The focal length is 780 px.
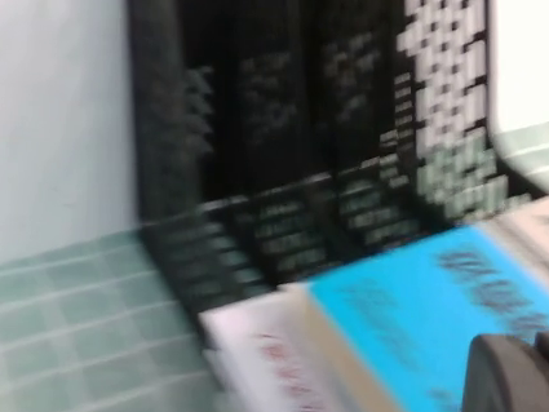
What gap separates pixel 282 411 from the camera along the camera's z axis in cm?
39.4

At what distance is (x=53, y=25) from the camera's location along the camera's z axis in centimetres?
55.8

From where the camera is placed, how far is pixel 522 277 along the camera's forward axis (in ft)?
1.320

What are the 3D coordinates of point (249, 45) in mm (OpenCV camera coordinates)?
(-19, -122, 593)

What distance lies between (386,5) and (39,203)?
316 millimetres

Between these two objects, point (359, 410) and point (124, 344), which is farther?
point (124, 344)

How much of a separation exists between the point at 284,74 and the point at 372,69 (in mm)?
106

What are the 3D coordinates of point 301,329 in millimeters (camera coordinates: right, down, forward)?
(15, 68, 436)

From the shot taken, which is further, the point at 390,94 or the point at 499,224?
the point at 390,94

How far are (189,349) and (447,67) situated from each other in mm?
302

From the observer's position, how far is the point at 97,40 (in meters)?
0.579

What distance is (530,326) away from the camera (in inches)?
14.80

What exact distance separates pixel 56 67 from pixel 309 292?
294mm

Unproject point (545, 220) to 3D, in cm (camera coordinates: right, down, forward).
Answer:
(14.7, 0.8, 43.9)

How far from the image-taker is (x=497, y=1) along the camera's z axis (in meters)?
0.747

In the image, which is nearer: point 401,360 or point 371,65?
point 401,360

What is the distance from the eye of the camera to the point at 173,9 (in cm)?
52.0

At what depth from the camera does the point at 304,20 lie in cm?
63.7

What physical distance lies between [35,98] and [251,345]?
27.6 cm

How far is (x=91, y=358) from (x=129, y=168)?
0.560ft

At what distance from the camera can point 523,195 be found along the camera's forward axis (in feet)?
2.037
